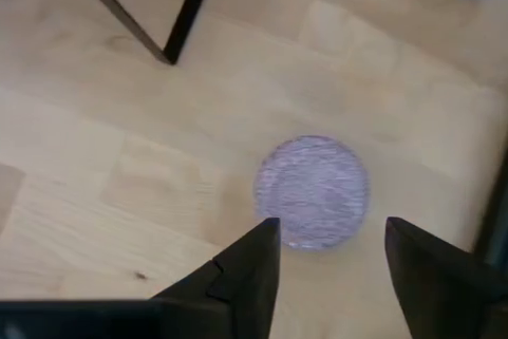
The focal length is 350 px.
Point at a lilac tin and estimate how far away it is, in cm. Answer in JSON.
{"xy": [309, 192], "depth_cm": 18.6}
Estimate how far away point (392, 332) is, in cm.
22.3
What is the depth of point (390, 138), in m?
0.231
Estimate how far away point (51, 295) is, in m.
0.217
